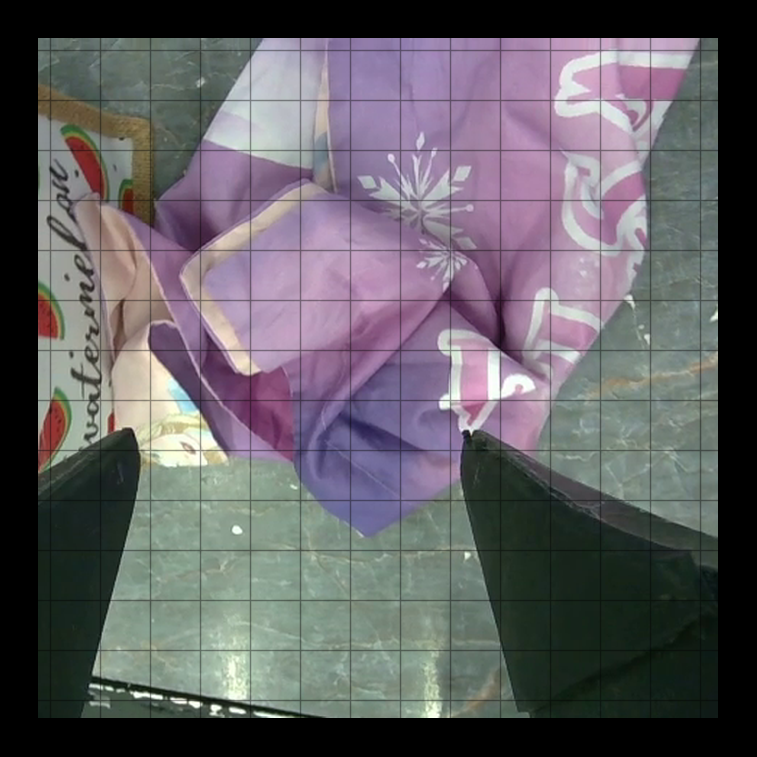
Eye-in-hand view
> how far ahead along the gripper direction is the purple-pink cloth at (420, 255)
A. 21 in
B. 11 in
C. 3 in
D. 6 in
D.
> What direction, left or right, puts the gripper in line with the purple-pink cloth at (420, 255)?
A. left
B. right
B.
